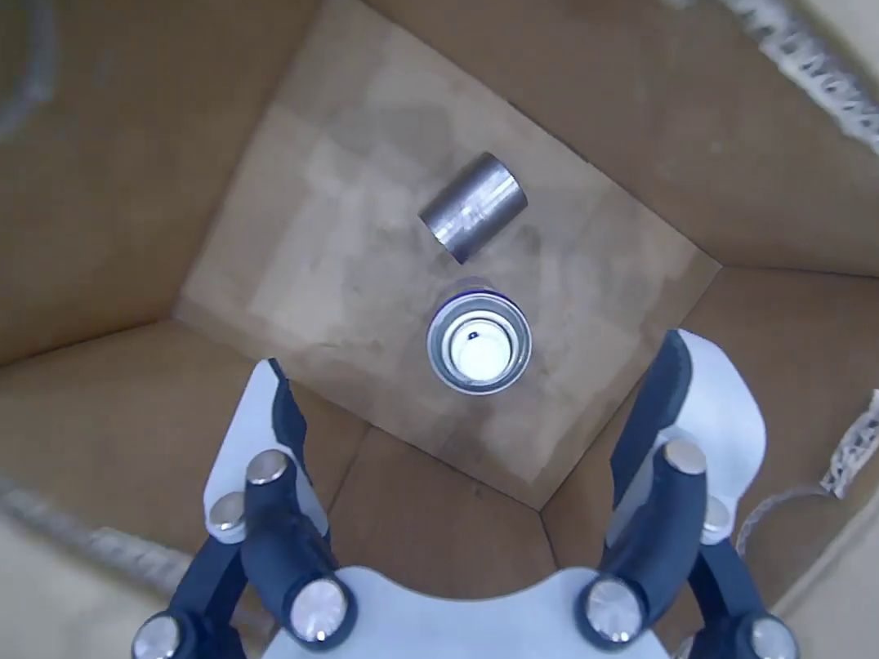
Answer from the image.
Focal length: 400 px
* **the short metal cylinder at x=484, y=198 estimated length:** 0.06 m.
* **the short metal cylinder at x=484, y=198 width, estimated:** 0.04 m.
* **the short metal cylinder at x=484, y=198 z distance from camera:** 0.22 m.
